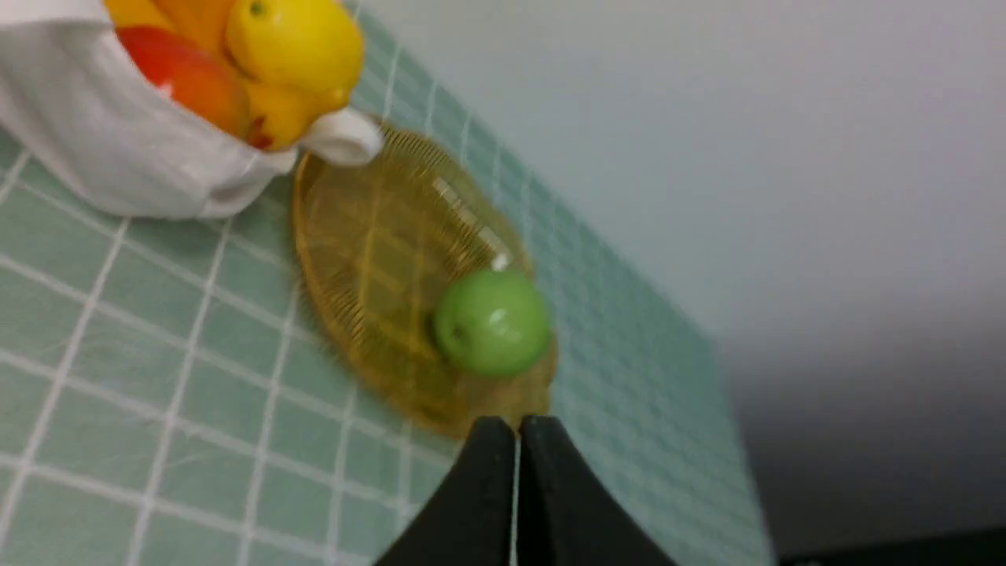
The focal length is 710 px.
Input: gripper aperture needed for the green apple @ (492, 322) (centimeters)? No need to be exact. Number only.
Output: 7
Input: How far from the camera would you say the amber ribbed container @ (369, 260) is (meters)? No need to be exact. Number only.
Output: 0.41
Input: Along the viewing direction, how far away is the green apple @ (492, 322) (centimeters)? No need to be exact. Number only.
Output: 40
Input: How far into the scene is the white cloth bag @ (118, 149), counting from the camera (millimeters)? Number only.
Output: 272
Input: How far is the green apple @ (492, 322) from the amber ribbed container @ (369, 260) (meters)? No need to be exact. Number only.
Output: 0.08
